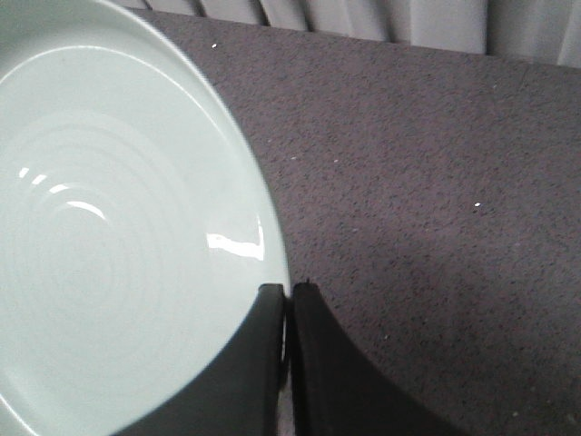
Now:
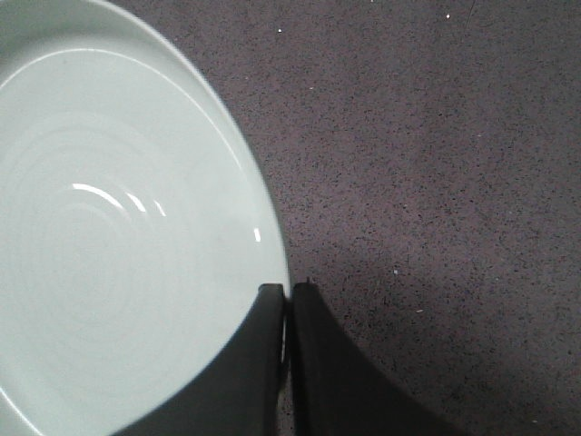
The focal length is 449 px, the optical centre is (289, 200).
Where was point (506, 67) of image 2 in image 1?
[555, 162]
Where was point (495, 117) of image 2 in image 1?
[536, 227]
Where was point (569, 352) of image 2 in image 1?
out of view
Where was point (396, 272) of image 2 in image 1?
hidden
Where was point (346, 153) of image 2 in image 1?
[362, 252]
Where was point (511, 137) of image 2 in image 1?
[552, 256]
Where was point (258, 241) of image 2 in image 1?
moved
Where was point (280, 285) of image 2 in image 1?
on the gripper
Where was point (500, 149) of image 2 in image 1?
[538, 270]
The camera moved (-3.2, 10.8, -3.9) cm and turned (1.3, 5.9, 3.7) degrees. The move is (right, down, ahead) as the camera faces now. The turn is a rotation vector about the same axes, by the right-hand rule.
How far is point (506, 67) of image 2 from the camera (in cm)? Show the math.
In image 1: (555, 162)
Lens distortion: small
With the camera's turn undone = (555, 162) rotated by (-1.3, -5.9, -3.7) degrees = (493, 159)
Shift in y = 159 − 67 = 92 px
Pixels from centre = 159 − 200 = -41 px
Depth = (focal length × move down − pixels from centre × move ahead) / shift = (449 × 10.8 − (-41) × (-3.9)) / 92 = (4849.2 − 159.9) / 92 = 4689.3 / 92 = 51.0 cm
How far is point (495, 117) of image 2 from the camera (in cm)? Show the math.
In image 1: (536, 227)
Lens distortion: small
With the camera's turn undone = (536, 227) rotated by (-1.3, -5.9, -3.7) degrees = (481, 222)
Shift in y = 222 − 117 = 105 px
Pixels from centre = 222 − 200 = 22 px
Depth = (focal length × move down − pixels from centre × move ahead) / shift = (449 × 10.8 − 22 × (-3.9)) / 105 = (4849.2 − (-85.8)) / 105 = 4935 / 105 = 47.0 cm
